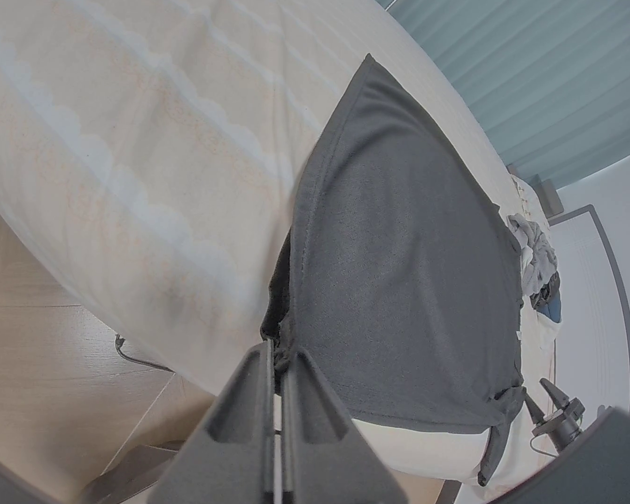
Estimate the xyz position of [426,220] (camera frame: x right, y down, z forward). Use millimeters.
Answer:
(114, -30, 242)

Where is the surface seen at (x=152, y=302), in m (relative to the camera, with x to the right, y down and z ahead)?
(-0.075, 0.026, 0.098)

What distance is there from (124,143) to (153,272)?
0.068 m

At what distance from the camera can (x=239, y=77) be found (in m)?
0.149

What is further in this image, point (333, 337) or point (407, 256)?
point (407, 256)

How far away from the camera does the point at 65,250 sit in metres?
0.080

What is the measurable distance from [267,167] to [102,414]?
0.548 meters

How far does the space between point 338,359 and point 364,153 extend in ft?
0.538

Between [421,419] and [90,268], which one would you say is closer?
[90,268]

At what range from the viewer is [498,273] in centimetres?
36.3

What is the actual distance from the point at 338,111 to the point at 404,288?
0.548ft

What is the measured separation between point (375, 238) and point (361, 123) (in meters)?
0.117

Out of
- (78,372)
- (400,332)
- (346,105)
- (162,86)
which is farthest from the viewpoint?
(78,372)

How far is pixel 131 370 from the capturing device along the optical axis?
37.1 cm

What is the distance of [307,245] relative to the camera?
0.142 m

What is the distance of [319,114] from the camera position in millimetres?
195

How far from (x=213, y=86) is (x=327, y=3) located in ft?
1.404

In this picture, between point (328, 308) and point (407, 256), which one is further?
point (407, 256)

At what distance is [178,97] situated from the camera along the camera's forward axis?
11.4cm

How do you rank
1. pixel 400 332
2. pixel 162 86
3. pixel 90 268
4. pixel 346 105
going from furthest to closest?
pixel 346 105 > pixel 400 332 > pixel 162 86 > pixel 90 268

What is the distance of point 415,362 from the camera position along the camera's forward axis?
7.33 inches

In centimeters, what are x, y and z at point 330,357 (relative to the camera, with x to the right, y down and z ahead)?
(1.1, 6.2, 14.2)

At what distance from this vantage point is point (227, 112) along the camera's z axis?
0.447 feet
